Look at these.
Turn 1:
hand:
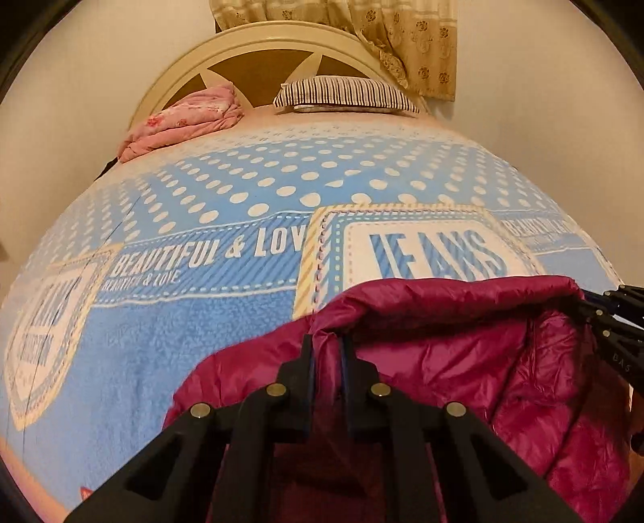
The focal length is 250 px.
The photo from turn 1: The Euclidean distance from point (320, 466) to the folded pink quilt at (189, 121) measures 108 centimetres.
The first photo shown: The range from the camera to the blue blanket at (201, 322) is 20 centimetres.
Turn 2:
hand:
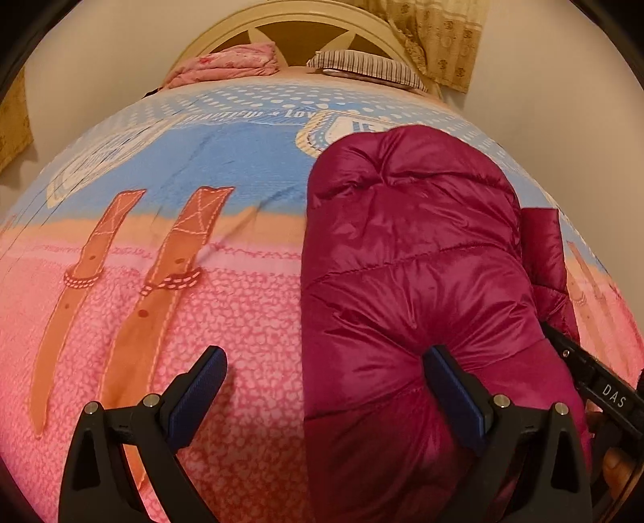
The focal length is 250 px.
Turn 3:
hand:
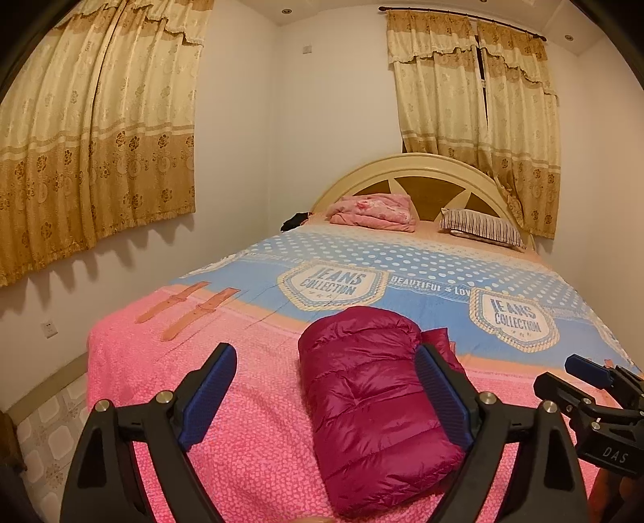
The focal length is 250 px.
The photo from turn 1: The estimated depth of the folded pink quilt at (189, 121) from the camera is 73 centimetres.
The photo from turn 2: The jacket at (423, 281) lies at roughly 11 centimetres from the camera.
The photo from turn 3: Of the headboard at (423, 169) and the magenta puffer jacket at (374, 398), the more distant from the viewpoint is the headboard.
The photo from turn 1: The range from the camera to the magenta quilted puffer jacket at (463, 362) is 14 centimetres.
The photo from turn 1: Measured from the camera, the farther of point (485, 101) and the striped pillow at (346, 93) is point (485, 101).
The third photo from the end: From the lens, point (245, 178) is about 40 centimetres away.
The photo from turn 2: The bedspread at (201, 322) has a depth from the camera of 14 centimetres.
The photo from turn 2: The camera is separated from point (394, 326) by 11 centimetres.
